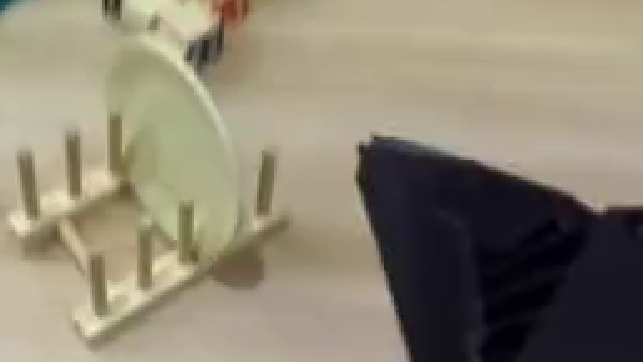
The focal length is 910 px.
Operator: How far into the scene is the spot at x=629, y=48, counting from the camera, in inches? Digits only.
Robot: 24.7
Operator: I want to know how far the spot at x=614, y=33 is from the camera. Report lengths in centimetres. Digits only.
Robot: 63.4
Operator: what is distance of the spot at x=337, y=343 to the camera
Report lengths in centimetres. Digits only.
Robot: 46.9
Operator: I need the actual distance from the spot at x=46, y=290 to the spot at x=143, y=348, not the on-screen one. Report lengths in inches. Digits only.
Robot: 2.3
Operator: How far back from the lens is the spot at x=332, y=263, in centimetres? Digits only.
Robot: 49.7
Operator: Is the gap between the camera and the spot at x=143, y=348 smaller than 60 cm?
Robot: yes
